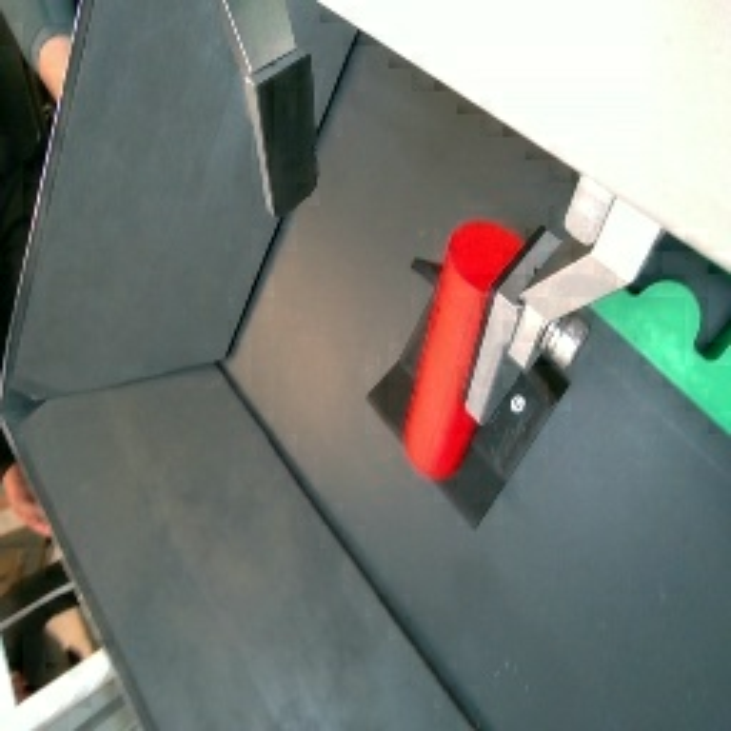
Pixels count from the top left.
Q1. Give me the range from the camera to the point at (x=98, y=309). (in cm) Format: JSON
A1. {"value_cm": 47.5}

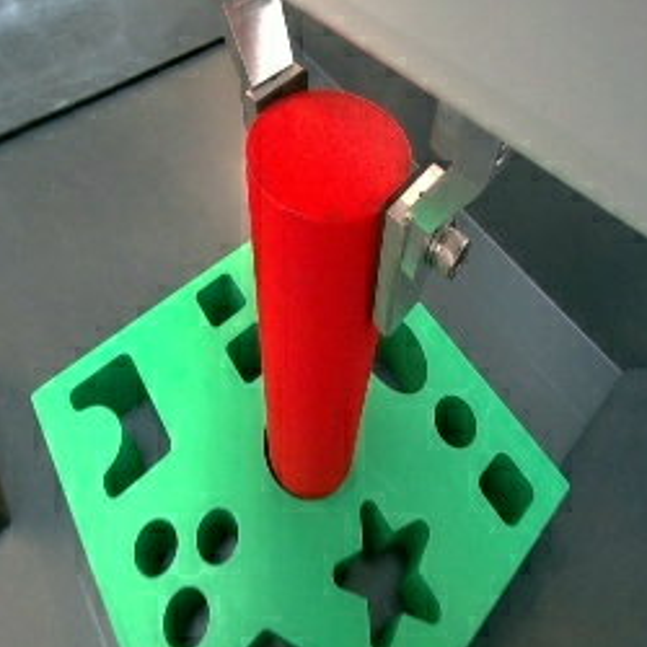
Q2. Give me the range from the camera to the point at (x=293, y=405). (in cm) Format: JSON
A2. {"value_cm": 16.6}

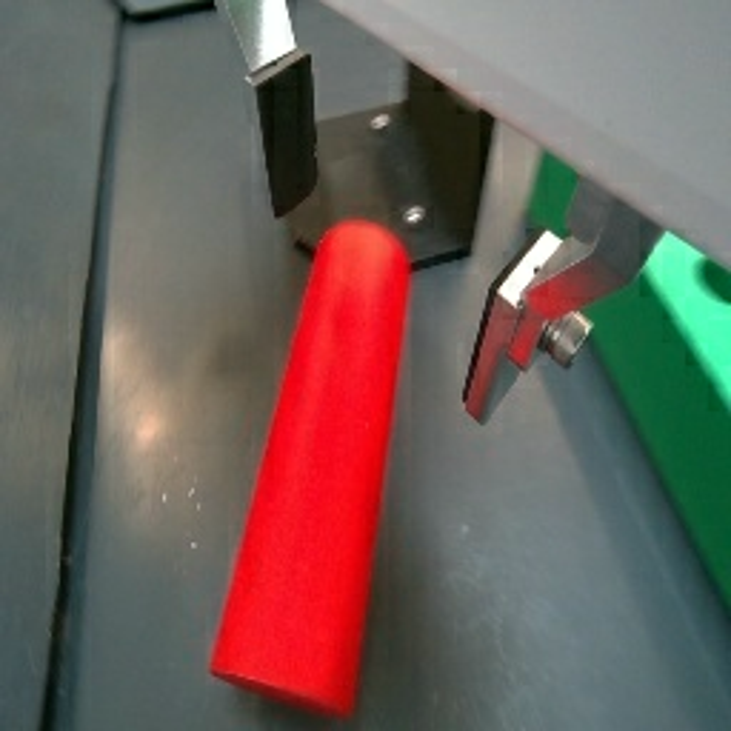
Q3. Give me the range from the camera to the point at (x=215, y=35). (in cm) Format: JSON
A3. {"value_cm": 39.4}

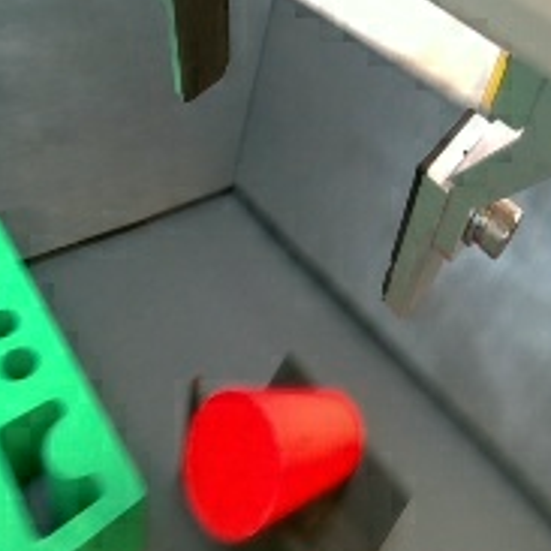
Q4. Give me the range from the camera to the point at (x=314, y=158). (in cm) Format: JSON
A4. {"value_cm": 54.0}

